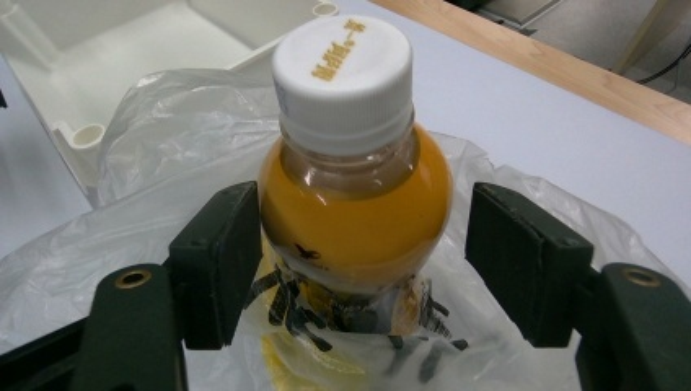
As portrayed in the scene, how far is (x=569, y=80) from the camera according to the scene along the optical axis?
341mm

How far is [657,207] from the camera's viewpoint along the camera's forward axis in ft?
0.760

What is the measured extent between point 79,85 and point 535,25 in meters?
1.715

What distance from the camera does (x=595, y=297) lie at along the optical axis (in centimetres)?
6.5

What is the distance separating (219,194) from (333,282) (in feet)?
0.139

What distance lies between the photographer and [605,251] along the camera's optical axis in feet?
0.710

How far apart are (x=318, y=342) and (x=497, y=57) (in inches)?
14.01

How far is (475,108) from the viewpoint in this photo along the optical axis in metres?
0.299

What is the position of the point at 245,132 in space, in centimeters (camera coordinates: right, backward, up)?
(-4.9, -17.5, 3.1)

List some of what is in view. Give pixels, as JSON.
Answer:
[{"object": "crumpled clear plastic bag", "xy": [163, 123]}]

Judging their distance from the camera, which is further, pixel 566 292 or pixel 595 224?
pixel 595 224

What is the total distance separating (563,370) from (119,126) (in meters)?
0.257

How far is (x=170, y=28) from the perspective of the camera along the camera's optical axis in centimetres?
41.1

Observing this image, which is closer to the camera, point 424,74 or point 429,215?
point 429,215

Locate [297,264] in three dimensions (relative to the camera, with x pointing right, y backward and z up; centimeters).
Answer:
(-1.2, -9.0, -1.8)

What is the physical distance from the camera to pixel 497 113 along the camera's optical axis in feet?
0.964

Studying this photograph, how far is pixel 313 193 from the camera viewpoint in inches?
3.20

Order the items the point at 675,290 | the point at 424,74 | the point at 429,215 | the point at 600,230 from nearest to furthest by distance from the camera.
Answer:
the point at 675,290 → the point at 429,215 → the point at 600,230 → the point at 424,74
